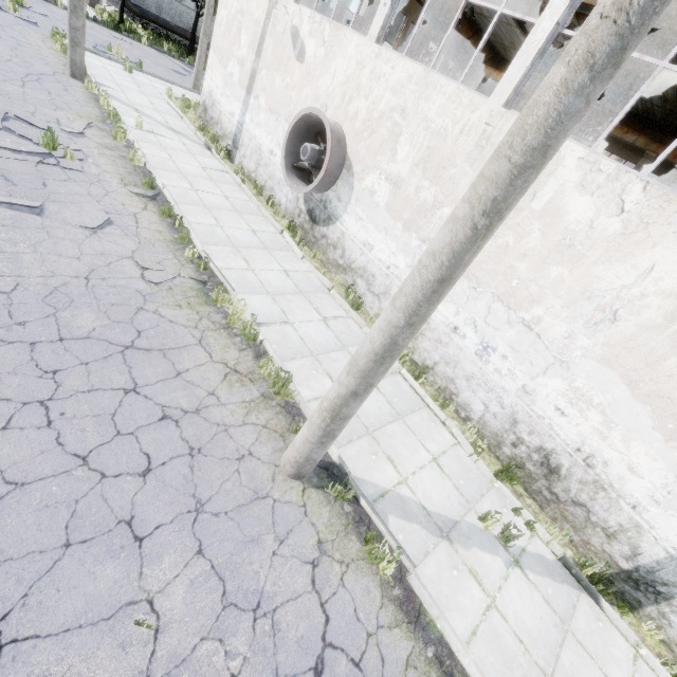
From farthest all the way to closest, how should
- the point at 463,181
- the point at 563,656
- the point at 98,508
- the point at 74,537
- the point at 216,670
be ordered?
the point at 463,181 > the point at 563,656 > the point at 98,508 > the point at 74,537 > the point at 216,670

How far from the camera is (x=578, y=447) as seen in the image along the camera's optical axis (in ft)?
20.6

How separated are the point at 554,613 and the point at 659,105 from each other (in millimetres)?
22172

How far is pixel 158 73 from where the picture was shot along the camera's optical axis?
19016 mm

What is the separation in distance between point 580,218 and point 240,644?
7.73 meters

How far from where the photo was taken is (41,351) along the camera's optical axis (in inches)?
183

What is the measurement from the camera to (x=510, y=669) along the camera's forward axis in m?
4.38

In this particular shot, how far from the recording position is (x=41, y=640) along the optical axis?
287 centimetres

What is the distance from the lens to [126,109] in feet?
41.9

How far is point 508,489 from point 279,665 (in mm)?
5324

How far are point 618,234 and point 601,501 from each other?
4709 millimetres

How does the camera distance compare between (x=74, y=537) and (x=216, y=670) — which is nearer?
(x=216, y=670)

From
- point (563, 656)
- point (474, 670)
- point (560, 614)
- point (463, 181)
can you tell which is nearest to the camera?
point (474, 670)

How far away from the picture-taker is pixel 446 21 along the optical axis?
18.7 metres

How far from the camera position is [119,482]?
3.95 m

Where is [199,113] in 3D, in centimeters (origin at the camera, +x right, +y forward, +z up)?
(-627, 1525, 1013)

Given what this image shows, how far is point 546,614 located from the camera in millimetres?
5195

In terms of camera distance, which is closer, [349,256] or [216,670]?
[216,670]

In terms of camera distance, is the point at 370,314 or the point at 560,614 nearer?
the point at 560,614

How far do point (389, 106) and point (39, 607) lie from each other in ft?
34.2

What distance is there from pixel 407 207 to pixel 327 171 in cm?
268

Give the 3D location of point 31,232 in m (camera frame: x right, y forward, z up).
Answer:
(-5.59, 6.16, 1.93)

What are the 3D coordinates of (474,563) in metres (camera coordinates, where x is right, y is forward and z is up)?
(2.11, 5.25, -3.48)
